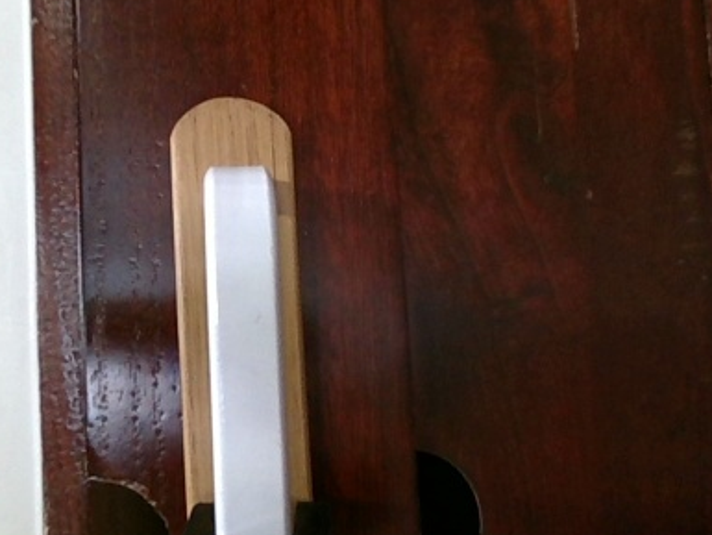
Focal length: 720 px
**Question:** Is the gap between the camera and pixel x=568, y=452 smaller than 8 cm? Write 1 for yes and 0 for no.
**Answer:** 0

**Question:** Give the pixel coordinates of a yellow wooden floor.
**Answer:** Yellow wooden floor not visible.

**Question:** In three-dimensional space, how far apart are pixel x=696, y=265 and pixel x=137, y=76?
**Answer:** ~16.4 cm.

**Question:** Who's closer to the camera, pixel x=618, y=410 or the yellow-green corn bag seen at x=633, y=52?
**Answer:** Not in the image.

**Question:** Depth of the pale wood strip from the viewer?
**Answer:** ~19.0 cm.

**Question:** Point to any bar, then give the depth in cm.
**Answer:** x=250, y=378, 15.1 cm

